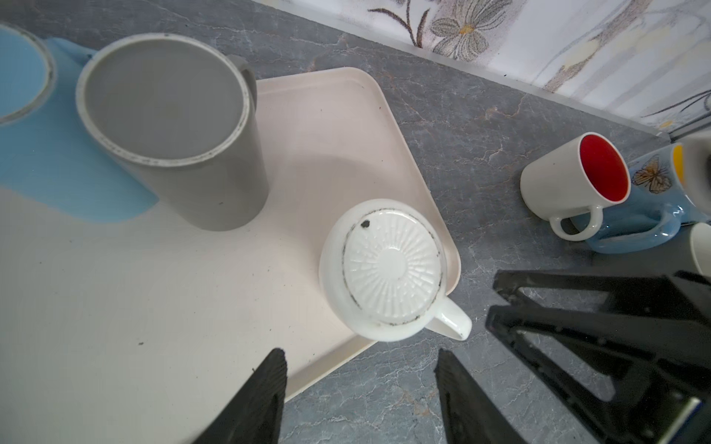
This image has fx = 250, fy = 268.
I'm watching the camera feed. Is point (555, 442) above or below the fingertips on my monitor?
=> below
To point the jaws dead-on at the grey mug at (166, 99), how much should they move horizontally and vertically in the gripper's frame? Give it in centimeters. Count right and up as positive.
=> -10.1, 8.2
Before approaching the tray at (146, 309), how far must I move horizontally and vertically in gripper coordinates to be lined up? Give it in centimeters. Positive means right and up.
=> -16.6, -5.7
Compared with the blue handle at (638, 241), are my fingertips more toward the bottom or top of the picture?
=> bottom
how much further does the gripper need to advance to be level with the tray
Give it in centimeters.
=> 8.3
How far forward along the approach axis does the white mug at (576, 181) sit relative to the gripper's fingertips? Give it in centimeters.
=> 20.5
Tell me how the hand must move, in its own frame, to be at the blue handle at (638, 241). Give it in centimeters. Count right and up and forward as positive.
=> 30.6, -5.6, 17.0
